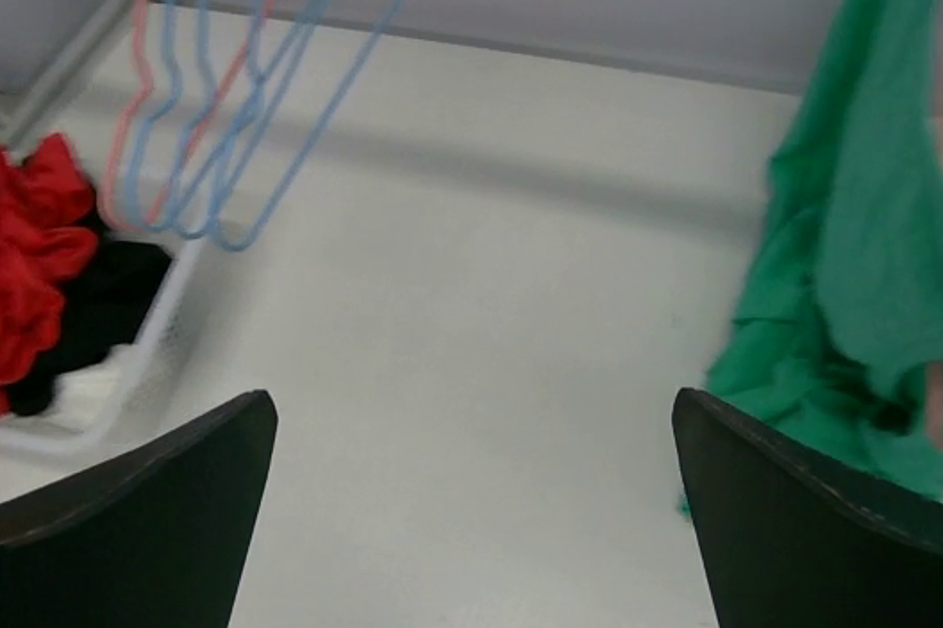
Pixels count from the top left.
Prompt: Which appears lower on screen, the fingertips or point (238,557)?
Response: point (238,557)

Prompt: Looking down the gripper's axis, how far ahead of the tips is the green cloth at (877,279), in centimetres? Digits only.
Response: 15.9

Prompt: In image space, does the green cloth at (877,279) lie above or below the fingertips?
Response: above

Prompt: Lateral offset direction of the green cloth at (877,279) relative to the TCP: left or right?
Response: right

